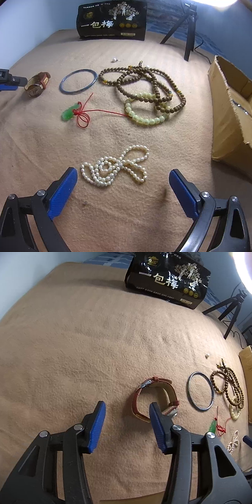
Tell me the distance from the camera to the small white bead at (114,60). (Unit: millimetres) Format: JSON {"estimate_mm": 230}
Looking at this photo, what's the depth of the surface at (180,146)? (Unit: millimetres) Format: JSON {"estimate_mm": 137}
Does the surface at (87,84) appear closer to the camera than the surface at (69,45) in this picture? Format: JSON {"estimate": true}
